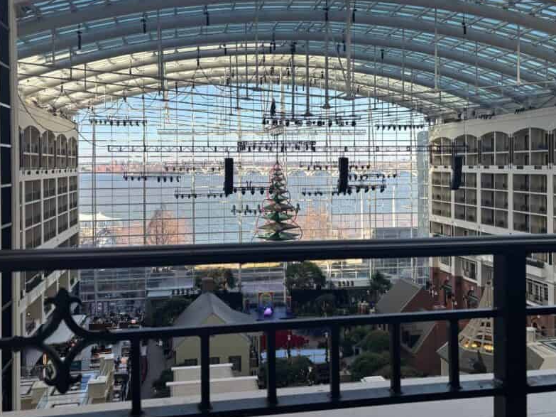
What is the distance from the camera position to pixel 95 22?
15147 millimetres

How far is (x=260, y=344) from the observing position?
59.6 inches

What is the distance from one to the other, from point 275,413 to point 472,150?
24915 mm

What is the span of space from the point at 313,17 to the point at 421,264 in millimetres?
12856

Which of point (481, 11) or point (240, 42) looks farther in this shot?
point (240, 42)

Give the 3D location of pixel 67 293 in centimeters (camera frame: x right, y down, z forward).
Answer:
(-38, 15, 110)

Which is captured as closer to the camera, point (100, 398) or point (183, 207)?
point (100, 398)

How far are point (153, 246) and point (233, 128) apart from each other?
26146mm

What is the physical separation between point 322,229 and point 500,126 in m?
8.83

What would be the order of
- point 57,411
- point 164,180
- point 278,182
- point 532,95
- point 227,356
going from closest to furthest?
point 57,411 < point 227,356 < point 278,182 < point 532,95 < point 164,180

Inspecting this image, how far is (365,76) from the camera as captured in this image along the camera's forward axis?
2426 centimetres

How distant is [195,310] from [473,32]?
16.1 metres

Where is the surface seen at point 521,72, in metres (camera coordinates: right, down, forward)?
(7.69, -4.28, 19.09)

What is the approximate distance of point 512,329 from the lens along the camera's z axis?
140 cm

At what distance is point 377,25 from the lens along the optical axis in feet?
53.4

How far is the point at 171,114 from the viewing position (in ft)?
86.7

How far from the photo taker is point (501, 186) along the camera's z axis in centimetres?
2268

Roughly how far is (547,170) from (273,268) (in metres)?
11.1

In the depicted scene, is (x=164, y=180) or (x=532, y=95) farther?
(x=164, y=180)

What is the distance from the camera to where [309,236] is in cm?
2633

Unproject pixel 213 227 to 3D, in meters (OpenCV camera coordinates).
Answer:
(-2.82, 0.83, 26.49)

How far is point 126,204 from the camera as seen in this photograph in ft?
84.1

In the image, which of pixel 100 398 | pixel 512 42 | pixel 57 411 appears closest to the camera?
pixel 57 411
